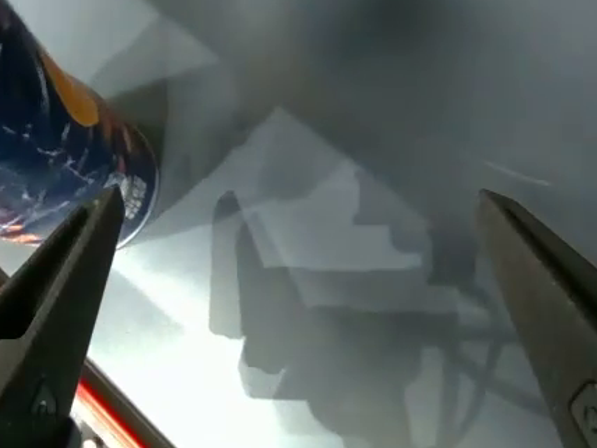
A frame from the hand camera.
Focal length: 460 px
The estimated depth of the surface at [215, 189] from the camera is 21.2 cm.
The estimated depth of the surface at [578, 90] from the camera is 22.8 cm.
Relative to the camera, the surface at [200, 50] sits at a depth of 22.0 cm.
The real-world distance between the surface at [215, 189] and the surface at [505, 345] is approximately 14.9 cm.
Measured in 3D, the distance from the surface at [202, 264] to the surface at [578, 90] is 19.9 cm.
